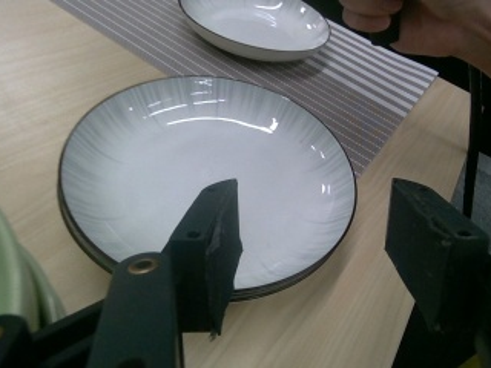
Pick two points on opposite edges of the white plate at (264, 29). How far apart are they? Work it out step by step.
Real size ~ 15.8 cm
Opposite edges: (195, 30), (329, 30)
Apparent size = 329 - 195 = 134 px
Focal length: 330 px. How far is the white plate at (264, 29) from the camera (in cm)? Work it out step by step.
Distance from the camera = focal length * real size / apparent size = 330 * 15.8 / 134 = 38.9 cm
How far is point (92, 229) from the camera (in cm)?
16.4
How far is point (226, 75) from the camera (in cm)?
34.2
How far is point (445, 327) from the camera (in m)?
0.077
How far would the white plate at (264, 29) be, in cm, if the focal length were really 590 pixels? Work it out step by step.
Distance from the camera = focal length * real size / apparent size = 590 * 15.8 / 134 = 69.6 cm
